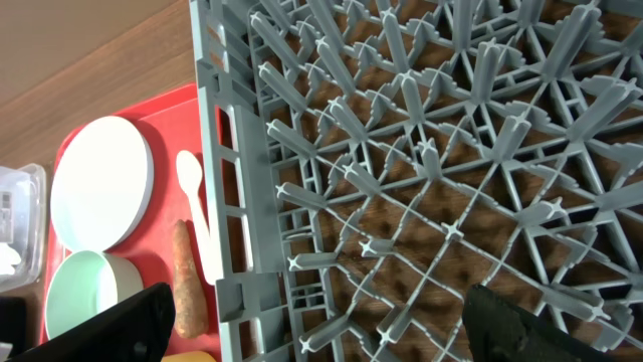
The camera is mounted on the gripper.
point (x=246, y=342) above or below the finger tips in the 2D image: below
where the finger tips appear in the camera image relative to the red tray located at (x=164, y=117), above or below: below
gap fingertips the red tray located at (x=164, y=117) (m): 0.401
